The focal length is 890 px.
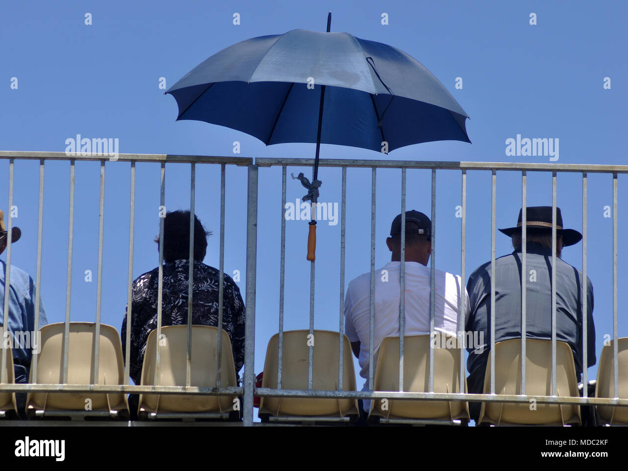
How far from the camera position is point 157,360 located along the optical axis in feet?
17.0

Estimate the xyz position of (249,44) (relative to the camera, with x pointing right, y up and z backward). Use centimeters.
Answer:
(-42, 124, -578)

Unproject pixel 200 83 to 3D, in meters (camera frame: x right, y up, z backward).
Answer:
(-0.68, 0.91, -5.32)

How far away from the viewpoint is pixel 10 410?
5272mm

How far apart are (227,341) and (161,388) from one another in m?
0.47

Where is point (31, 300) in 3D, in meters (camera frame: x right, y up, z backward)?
(-1.85, -0.42, -5.81)

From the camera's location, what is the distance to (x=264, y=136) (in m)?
6.99

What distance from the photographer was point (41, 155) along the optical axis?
5.26 m

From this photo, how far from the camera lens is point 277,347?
17.6 ft

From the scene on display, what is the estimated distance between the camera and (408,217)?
608 cm

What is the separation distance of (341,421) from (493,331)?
105cm

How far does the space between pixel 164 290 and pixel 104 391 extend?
87 cm

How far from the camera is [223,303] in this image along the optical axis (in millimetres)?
5666

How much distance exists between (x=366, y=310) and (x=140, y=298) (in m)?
1.46

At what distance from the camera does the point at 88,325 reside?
17.2 feet

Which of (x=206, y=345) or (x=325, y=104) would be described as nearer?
(x=206, y=345)

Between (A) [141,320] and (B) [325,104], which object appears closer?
(A) [141,320]

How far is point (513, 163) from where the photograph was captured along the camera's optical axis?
537 centimetres

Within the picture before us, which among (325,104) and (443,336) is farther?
(325,104)

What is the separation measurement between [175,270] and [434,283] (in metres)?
1.72

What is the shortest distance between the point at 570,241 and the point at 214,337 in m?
2.91
